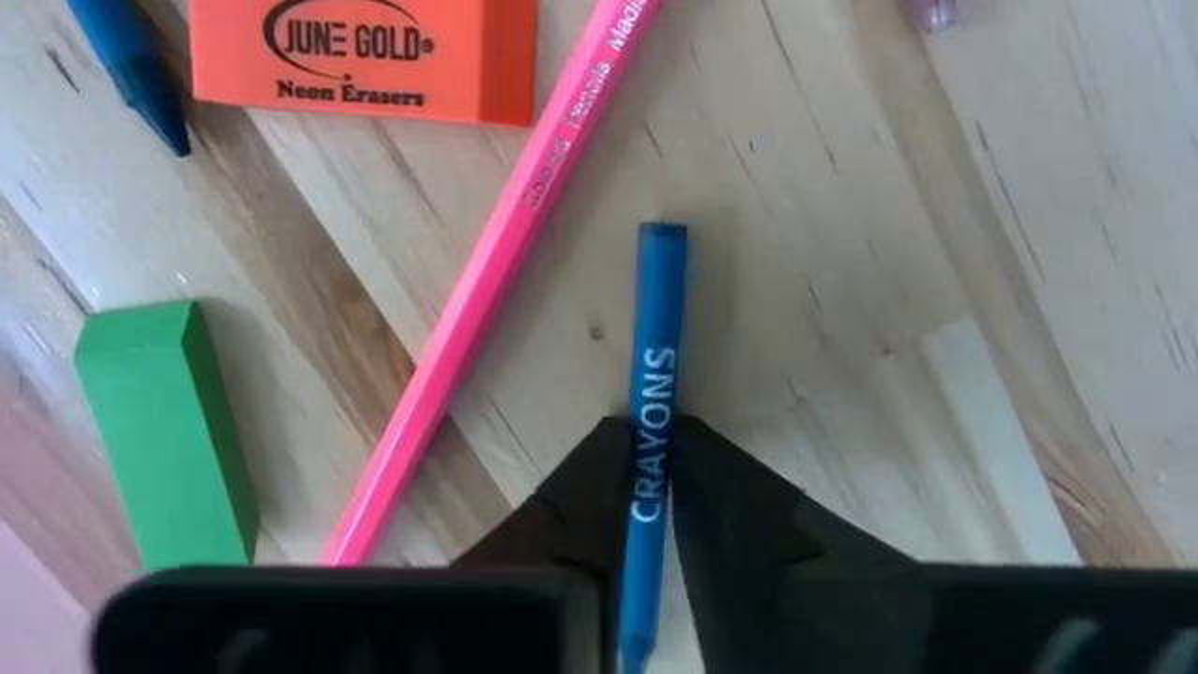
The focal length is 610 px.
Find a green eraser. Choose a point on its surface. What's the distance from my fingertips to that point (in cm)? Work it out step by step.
Where the fingertips would meet: pixel (659, 448), depth ≈ 11.0 cm
Green eraser: pixel (165, 431), depth ≈ 10.3 cm
Ahead = object depth − fingertip depth = 10.3 − 11.0 = -0.7 cm
Right of the fingertips ≈ -8.5 cm
Down from the fingertips ≈ -0.4 cm
Distance = √(ahead² + right² + down²) = √((-0.7)² + (-8.5)² + (-0.4)²) = 8.5 cm
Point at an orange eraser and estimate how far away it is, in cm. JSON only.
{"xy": [365, 58], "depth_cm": 8.4}
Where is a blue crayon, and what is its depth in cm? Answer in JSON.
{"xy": [650, 377], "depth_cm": 9.3}
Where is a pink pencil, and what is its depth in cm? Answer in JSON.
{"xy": [496, 281], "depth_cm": 9.2}
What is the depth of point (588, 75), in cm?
8.4
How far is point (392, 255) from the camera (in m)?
0.096
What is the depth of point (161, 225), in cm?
9.6
